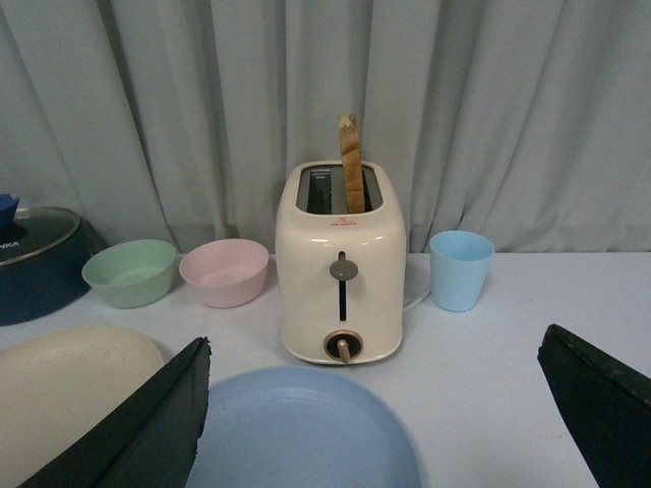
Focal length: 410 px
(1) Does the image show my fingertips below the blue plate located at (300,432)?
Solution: No.
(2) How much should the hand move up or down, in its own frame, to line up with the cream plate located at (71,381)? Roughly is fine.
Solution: It's 10 in down in the gripper's frame.
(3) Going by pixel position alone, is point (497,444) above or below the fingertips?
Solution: In the photo, point (497,444) is below the fingertips.
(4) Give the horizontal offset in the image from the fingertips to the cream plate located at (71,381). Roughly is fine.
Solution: Best guess: 11 in left.
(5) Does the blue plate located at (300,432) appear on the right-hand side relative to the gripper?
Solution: No
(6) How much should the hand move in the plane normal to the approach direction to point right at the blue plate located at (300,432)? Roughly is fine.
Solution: Go 1 in left and 10 in down.
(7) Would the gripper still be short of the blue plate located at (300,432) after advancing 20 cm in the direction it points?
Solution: No
